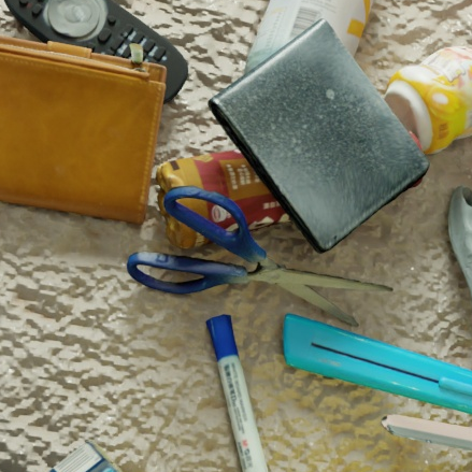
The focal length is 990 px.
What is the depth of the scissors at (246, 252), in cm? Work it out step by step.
Edge pixels: (172, 218), (356, 322)
Actual size across the view ≈ 13.2 cm
Size in the image = sqrt((356 - 172)^2 + (322 - 218)^2) = 211 px
Distance = focal length * actual size / size in the image = 990 * 13.2 / 211 = 61.9 cm
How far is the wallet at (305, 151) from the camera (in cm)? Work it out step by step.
Edge pixels: (265, 60), (378, 212)
Actual size across the view ≈ 11.8 cm
Size in the image = sqrt((378 - 265)^2 + (212 - 60)^2) = 189 px
Distance = focal length * actual size / size in the image = 990 * 11.8 / 189 = 61.8 cm
